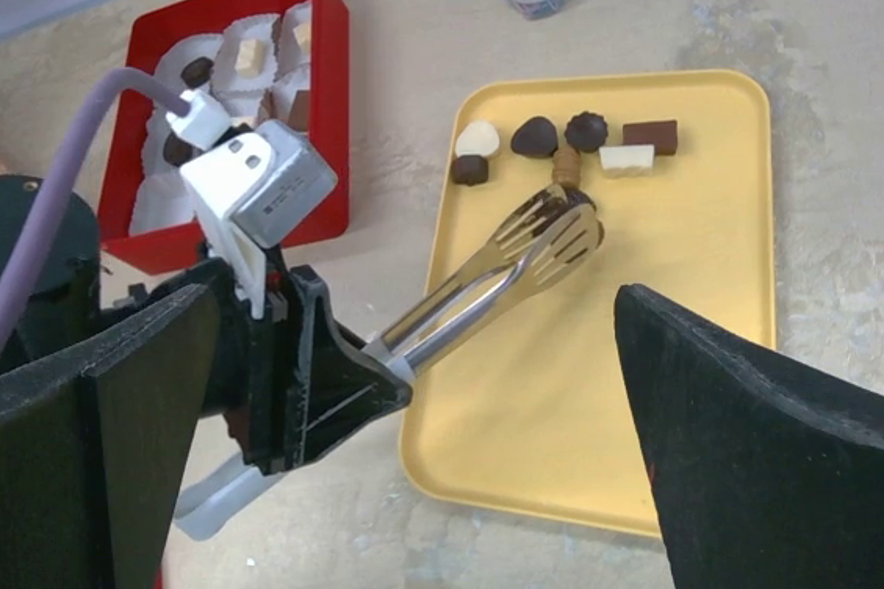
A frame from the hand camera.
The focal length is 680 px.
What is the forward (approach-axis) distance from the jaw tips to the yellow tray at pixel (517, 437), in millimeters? approximately 82 mm
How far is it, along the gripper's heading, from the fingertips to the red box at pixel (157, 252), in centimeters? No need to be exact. approximately 24 cm
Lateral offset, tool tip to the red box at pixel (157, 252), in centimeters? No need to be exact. 21 cm to the left
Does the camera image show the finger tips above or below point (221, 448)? above
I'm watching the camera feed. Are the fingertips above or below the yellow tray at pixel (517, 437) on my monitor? above
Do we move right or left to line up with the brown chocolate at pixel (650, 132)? right
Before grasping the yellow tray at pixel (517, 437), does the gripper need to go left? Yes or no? no
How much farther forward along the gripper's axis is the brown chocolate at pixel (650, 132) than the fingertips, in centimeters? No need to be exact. approximately 26 cm
